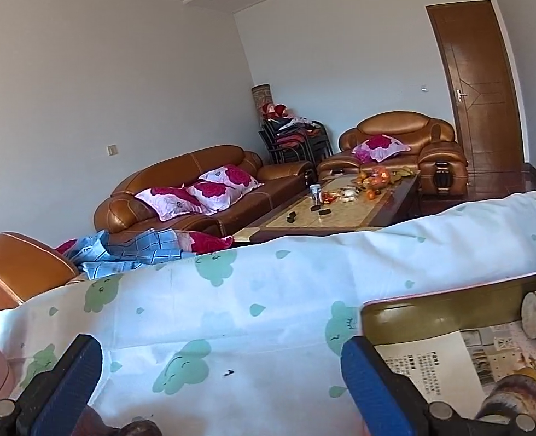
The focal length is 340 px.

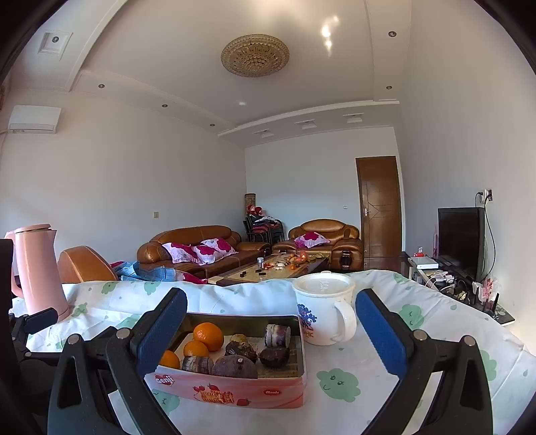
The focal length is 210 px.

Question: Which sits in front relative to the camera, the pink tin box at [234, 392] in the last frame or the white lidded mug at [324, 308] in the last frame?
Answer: The pink tin box is the nearer one.

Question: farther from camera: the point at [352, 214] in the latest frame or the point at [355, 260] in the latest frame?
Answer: The more distant is the point at [352, 214] in the latest frame.

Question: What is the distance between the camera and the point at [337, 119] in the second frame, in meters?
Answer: Somewhere near 3.48 metres.

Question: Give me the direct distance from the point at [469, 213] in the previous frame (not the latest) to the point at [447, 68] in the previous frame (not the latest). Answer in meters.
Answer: 4.10 metres or so.

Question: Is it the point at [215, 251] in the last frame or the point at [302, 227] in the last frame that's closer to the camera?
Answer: The point at [215, 251] in the last frame is nearer the lens.

